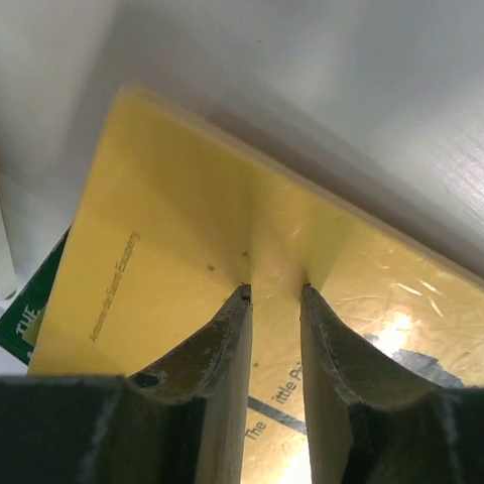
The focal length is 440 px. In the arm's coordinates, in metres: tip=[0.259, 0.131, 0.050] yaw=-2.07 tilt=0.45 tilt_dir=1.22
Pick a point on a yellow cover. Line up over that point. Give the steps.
Yellow cover: at (201, 221)
Going straight down, the gripper lands at: (277, 289)
Error right in the image ≈ -0.029 m
Error up in the image ≈ 0.018 m
Image right, in the arm's axes = (cos(yaw), sin(yaw)) = (cos(-2.07), sin(-2.07)) = (-0.479, -0.878)
Image up, in the arm's axes = (-sin(yaw), cos(yaw)) = (0.878, -0.479)
Move = error right · image right + error up · image up = -0.029 · (-0.479, -0.878) + 0.018 · (0.878, -0.479) = (0.030, 0.017) m
Goal = tip + move = (0.259, 0.131) + (0.030, 0.017) = (0.289, 0.148) m
Length of the move = √(0.030² + 0.017²) = 0.034 m
Lined up before moving (within 0.02 m)? 0.034 ≥ 0.02, so no
